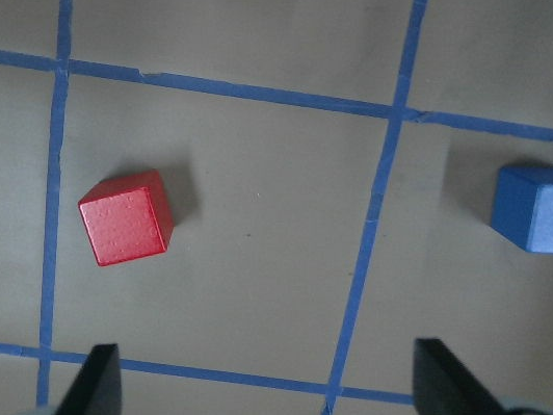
Input: Does moving the blue block at <524, 217> a short way to the left in the image take it farther from the red block at <125, 212>?
Output: No.
Input: Suppose the image were accidentally flipped left-to-right. On which side of centre would the blue block at <524, 217> then be, left or right?
Output: Left.
Input: Dragging the red block at <125, 212> to the left in the image: toward the centre or away from the centre?
Output: Away from the centre.
